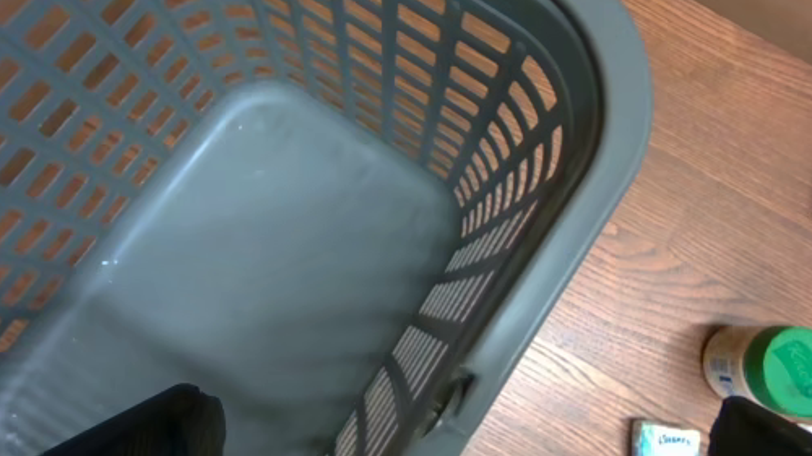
1. If you pull the green-lidded jar toward the centre of the photo, on which side of it are you, right or left?
left
2. Which sideways direction, left or right, would not bring the gripper nearer to the green-lidded jar as the camera sees it?
left
